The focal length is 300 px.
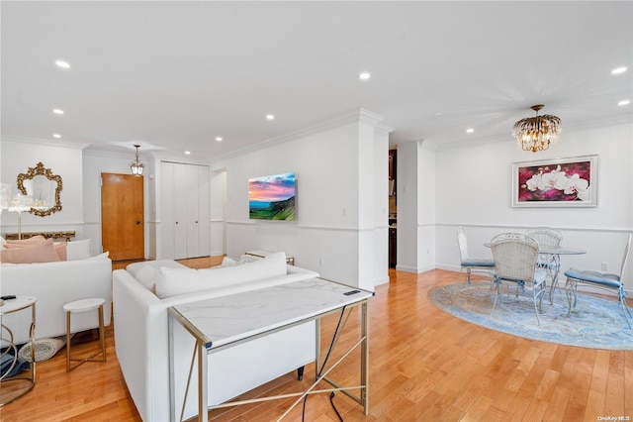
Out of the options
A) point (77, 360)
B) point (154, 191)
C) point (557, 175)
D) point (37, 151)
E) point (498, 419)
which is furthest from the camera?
point (154, 191)

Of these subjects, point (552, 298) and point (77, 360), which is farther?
point (552, 298)

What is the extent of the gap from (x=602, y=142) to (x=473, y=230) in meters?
2.19

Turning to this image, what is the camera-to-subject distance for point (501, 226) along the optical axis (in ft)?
16.9

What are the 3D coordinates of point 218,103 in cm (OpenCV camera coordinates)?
(-121, -132, 367)

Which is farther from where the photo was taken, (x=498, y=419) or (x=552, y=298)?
(x=552, y=298)

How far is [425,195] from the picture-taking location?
19.1ft

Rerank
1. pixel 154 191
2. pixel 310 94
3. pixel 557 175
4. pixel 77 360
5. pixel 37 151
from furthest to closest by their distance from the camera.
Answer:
1. pixel 154 191
2. pixel 37 151
3. pixel 557 175
4. pixel 310 94
5. pixel 77 360

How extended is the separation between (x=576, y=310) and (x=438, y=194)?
2982 mm

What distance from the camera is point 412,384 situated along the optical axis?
2.10 meters

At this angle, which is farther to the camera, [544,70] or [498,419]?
[544,70]

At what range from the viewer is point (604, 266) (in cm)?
426

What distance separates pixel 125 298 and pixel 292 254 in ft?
10.9

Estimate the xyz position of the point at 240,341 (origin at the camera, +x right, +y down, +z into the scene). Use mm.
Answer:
(-330, 568, 1300)

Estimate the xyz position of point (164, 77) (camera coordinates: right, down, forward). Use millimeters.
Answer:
(-1500, -1314, 2939)

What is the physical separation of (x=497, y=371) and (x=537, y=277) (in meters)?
1.53

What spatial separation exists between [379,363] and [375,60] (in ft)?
8.32

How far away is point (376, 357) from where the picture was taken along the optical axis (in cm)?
249

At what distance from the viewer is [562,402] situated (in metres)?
1.91

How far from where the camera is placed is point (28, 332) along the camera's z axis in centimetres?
252

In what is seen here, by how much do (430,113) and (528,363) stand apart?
9.89 ft

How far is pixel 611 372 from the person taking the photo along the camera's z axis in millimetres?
2232

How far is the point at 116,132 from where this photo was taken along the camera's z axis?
500 cm
